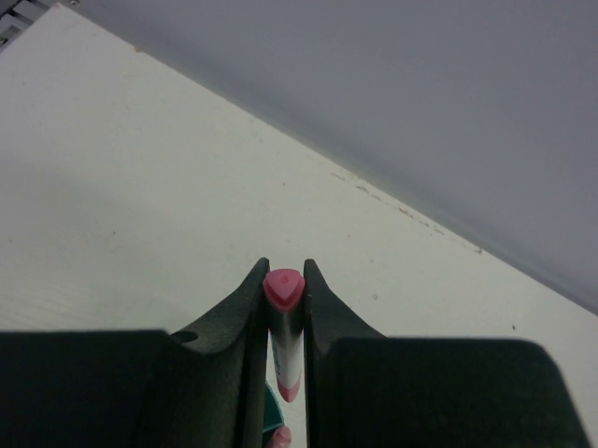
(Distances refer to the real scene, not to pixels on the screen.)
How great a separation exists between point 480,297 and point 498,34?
1.186 feet

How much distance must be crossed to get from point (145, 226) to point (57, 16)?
25.7 cm

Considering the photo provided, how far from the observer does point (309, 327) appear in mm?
86

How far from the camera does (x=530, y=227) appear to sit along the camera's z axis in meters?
0.569

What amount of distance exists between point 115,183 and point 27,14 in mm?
215

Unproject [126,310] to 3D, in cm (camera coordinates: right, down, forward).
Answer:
(-15.7, 7.3, 31.8)

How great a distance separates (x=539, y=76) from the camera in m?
0.367

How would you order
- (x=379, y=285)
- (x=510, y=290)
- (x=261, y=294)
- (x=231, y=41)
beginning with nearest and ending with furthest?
(x=261, y=294)
(x=231, y=41)
(x=379, y=285)
(x=510, y=290)

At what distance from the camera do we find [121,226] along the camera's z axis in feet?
1.122

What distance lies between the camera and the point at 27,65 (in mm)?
356

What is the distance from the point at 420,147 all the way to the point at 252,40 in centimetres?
25.0

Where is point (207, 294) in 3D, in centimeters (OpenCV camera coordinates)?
(-9.5, 6.6, 35.6)

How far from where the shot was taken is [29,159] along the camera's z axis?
0.326 meters

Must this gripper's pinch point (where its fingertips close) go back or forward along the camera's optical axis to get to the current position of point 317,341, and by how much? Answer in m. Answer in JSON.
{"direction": "back", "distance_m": 0.074}

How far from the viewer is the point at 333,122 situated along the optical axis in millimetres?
485

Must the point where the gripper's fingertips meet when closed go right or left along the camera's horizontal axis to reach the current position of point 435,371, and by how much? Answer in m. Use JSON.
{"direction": "right", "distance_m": 0.020}

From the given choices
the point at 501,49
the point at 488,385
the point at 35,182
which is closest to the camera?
the point at 488,385

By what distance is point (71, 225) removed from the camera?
0.322m

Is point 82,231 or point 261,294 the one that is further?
point 82,231

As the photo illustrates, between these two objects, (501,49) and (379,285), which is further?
(379,285)

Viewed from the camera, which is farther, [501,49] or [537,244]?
[537,244]

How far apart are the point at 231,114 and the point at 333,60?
0.457ft

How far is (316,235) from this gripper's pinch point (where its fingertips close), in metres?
0.298

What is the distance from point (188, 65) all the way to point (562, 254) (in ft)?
2.135

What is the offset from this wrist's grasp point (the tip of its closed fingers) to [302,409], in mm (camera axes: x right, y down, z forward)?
(6, 156, 210)

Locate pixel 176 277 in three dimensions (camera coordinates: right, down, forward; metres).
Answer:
(-0.123, 0.049, 0.348)

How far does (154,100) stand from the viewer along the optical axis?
1.340 feet
